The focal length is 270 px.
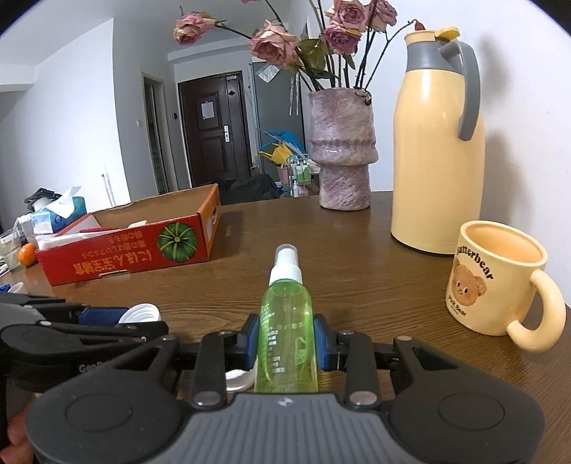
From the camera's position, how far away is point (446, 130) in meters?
0.251

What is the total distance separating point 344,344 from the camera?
0.098m

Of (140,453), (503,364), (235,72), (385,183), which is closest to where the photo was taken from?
(140,453)

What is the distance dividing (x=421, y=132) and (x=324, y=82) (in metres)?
0.244

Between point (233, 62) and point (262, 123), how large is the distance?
2203 millimetres

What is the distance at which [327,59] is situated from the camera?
1.275ft

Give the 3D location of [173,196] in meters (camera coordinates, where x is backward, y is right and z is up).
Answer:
(-0.531, -0.247, 0.133)

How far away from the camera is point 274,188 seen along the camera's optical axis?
62.84 inches

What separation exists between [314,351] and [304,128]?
295.1 cm

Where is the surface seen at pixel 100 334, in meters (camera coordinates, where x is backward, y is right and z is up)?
(-0.124, -0.110, -0.045)

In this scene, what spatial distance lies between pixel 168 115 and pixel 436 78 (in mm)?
4475

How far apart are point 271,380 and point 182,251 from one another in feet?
0.968

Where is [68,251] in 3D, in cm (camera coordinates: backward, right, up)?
(-31.7, -34.9, 0.9)

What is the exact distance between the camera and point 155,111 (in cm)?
325.0

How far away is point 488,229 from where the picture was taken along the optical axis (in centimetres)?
21.9

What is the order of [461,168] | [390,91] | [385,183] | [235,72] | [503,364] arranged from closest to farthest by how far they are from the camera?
[503,364] < [461,168] < [390,91] < [385,183] < [235,72]

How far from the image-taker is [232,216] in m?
0.546

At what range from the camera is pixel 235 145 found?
4420mm

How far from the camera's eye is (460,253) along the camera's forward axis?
0.202m

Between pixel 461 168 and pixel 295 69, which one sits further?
pixel 295 69

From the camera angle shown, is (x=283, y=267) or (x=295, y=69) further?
(x=295, y=69)

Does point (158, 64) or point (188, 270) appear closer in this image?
point (188, 270)

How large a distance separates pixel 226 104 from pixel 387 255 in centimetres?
477.1
